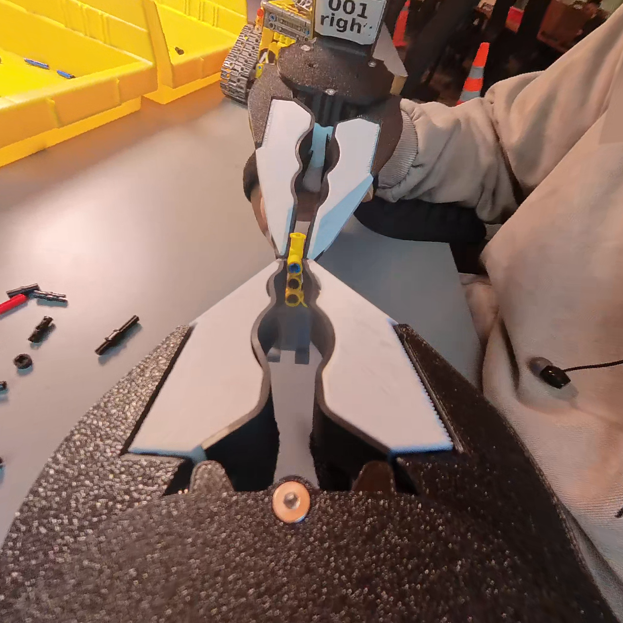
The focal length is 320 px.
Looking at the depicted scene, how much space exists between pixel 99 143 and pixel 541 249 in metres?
0.398

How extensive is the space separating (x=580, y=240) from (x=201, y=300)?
9.97 inches

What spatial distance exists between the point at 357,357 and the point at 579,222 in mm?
217

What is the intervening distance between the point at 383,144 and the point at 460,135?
0.658 ft

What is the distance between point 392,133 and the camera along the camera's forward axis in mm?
185

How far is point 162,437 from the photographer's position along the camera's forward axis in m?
0.066

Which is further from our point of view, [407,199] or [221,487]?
[407,199]

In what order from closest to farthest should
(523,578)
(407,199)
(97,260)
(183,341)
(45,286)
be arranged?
(523,578)
(183,341)
(45,286)
(97,260)
(407,199)

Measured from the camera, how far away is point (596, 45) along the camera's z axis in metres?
0.263

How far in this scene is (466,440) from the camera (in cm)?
6.8

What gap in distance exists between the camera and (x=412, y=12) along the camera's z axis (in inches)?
171.46

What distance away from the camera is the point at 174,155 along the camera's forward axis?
328 mm

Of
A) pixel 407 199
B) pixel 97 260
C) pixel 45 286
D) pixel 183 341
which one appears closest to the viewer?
pixel 183 341

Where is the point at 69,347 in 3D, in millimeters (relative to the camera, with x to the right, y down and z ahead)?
(-141, 21, 183)

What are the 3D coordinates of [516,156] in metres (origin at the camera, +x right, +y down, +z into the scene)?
(0.204, -0.156, 0.324)

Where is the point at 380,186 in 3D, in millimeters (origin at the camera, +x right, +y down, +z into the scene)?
(70, -129, 330)

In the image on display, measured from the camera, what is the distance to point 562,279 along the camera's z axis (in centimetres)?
21.6

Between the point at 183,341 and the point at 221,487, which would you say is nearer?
the point at 221,487

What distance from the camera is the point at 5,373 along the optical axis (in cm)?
16.6

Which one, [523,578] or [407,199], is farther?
[407,199]

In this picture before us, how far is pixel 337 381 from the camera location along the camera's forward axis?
8.0 centimetres

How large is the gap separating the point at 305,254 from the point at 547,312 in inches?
6.89

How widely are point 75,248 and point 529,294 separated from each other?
326mm
